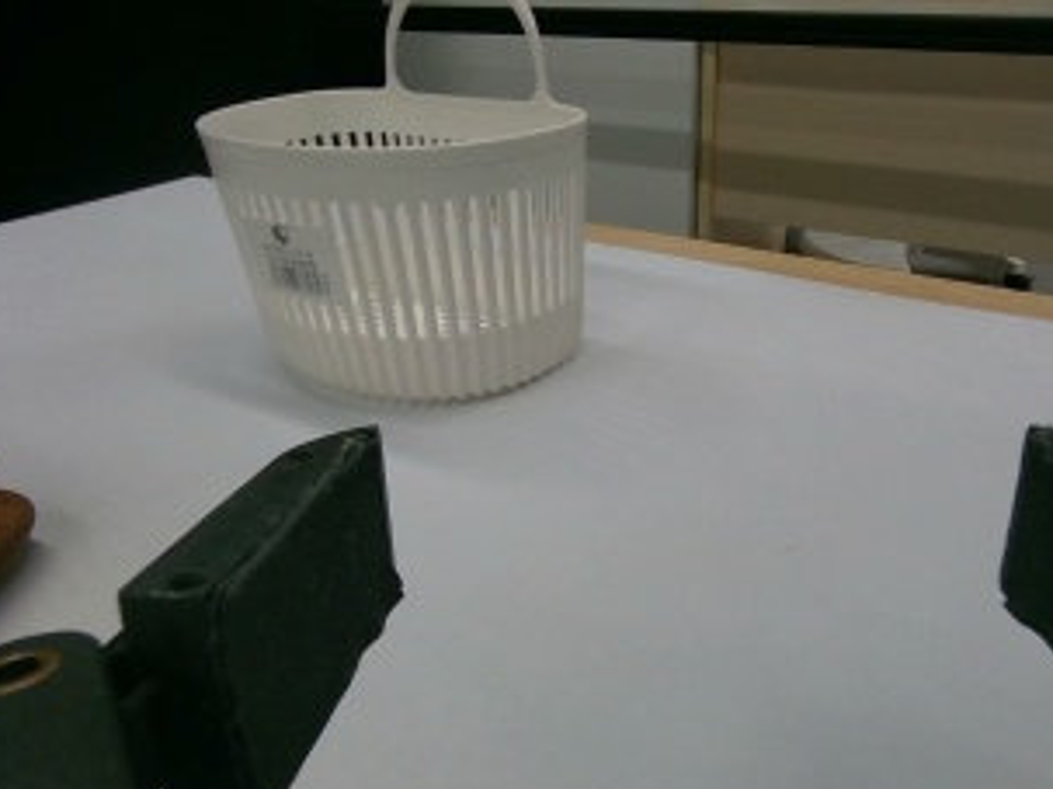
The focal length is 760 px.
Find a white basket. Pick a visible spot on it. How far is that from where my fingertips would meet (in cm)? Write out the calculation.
Where the fingertips would meet: pixel (690, 460), depth ≈ 11.2 cm
White basket: pixel (404, 196), depth ≈ 25.3 cm
Forward = object depth - fingertip depth = 25.3 - 11.2 = 14.1 cm
Right of the fingertips ≈ -8.5 cm
Down from the fingertips ≈ -8.1 cm
Straight-line distance = sqrt(forward^2 + right^2 + down^2) = sqrt(14.1^2 + (-8.5)^2 + (-8.1)^2) = 18.3 cm
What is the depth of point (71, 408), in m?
0.303
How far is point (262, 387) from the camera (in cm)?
31.5
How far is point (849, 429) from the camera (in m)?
0.284
